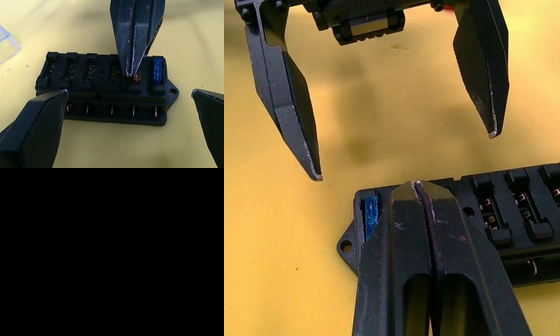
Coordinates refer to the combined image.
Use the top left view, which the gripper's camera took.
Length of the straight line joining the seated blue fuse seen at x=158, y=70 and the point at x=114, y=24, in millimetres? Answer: 42 millimetres.
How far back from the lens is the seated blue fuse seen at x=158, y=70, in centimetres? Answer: 12.2 centimetres.
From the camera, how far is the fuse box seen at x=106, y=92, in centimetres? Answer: 12.0 centimetres.
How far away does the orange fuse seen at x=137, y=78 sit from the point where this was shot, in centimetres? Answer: 11.8 centimetres.
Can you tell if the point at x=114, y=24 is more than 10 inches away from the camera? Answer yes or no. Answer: No.
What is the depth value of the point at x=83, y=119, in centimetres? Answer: 13.4 centimetres.
